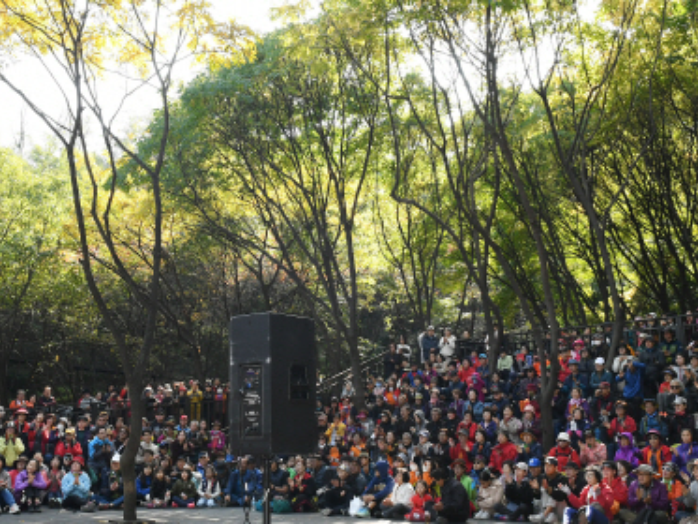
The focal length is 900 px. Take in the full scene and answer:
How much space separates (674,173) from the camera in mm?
19484

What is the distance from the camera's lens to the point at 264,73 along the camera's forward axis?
51.7ft

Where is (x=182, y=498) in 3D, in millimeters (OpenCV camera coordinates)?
(-2735, 3890, 14596)

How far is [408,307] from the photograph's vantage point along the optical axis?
2902 cm

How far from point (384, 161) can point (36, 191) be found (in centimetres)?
916

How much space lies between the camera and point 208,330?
24.8 metres

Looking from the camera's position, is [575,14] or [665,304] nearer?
[575,14]

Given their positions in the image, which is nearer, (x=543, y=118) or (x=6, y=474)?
(x=6, y=474)

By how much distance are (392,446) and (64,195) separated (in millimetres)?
12797

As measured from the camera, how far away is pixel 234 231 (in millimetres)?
19893

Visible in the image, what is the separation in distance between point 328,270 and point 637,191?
789 cm

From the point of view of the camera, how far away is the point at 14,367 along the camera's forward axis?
88.4ft

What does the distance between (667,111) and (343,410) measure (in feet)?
26.7

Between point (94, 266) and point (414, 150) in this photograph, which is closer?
point (414, 150)

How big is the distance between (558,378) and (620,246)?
8134 millimetres

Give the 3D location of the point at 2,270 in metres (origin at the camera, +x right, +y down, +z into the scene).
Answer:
(-8.80, 0.21, 22.25)

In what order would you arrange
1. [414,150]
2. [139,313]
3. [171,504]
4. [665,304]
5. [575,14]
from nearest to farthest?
[575,14] → [171,504] → [414,150] → [665,304] → [139,313]

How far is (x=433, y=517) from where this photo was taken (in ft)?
40.6

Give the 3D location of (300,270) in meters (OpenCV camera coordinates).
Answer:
(-1.19, 0.20, 21.82)

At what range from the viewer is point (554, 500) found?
1157 cm

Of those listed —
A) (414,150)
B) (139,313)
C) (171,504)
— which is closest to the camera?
(171,504)

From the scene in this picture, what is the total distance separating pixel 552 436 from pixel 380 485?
8.59ft

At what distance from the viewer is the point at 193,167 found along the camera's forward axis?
17471 millimetres
